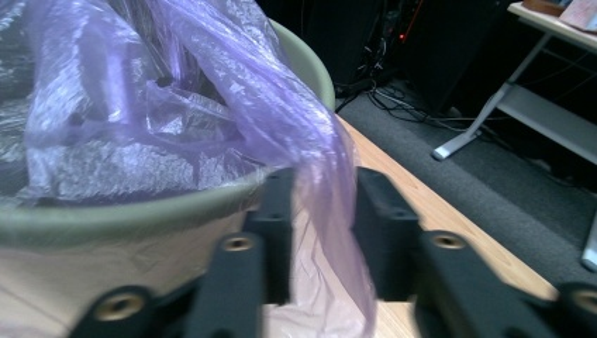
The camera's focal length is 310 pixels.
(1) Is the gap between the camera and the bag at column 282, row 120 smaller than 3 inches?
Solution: no
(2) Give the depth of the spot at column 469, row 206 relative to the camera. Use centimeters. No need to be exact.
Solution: 140 centimeters
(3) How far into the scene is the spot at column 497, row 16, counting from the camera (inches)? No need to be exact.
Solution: 50 inches
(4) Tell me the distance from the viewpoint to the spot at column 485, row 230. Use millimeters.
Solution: 1317 millimeters
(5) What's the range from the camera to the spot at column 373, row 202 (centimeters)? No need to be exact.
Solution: 8 centimeters
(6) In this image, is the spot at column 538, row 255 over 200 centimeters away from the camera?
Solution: no
